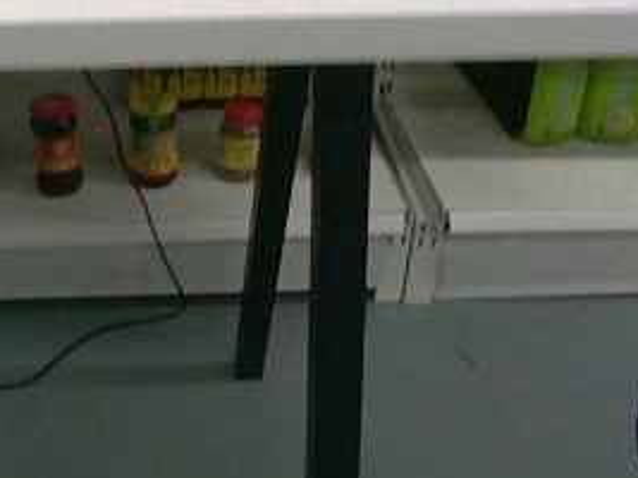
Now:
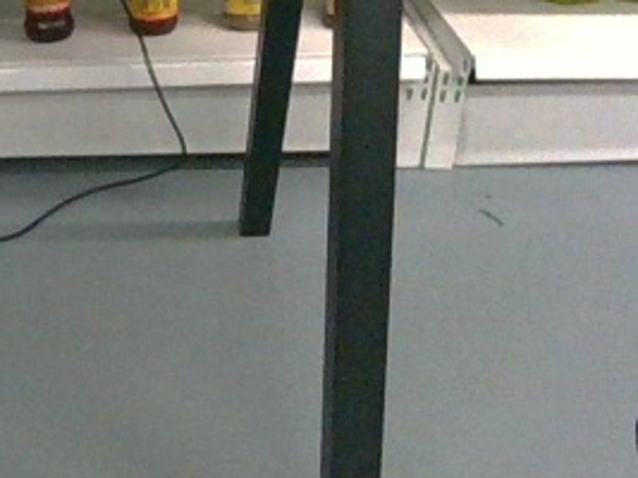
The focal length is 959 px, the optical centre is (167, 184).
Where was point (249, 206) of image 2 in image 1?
[244, 356]
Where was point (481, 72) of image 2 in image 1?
[455, 222]
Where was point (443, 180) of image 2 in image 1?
[421, 314]
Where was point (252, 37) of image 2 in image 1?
[247, 187]
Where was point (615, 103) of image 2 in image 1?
[579, 247]
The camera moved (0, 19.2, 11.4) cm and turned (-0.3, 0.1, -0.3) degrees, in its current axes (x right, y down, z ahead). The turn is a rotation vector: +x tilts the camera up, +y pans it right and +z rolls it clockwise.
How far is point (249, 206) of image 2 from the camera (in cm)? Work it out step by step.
Same point in image 1: (244, 356)
Lens distortion: small
With the camera's turn undone = (244, 356) rotated by (0.3, -0.1, 0.3) degrees = (241, 351)
Shift in y = 351 - 206 = 145 px
Pixels from centre = 351 - 184 = 167 px
Depth = (focal length * move down - pixels from centre * move ahead) / shift = (959 * 19.2 - 167 * 11.4) / 145 = (18412.8 - 1903.8) / 145 = 16509 / 145 = 113.9 cm
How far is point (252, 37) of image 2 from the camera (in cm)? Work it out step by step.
Same point in image 1: (247, 187)
Lens distortion: small
With the camera's turn undone = (247, 187) rotated by (0.3, -0.1, 0.3) degrees = (245, 182)
Shift in y = 182 - 37 = 145 px
Pixels from centre = 182 - 184 = -2 px
Depth = (focal length * move down - pixels from centre * move ahead) / shift = (959 * 19.2 - (-2) * 11.4) / 145 = (18412.8 - (-22.8)) / 145 = 18435.6 / 145 = 127.1 cm
